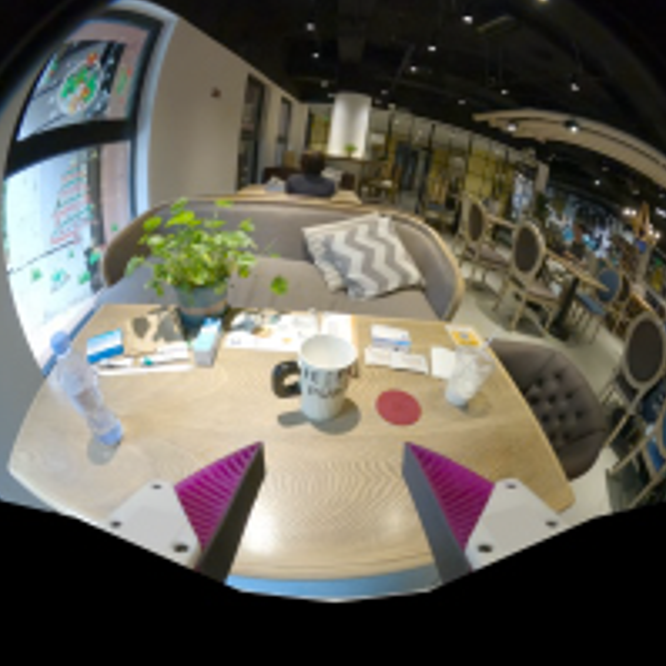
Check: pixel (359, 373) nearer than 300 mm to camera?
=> No.
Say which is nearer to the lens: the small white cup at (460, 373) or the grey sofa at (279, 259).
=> The small white cup.
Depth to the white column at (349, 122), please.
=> 4136 mm.
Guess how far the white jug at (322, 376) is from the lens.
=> 428 mm.
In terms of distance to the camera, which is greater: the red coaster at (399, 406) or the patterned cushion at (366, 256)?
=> The patterned cushion.
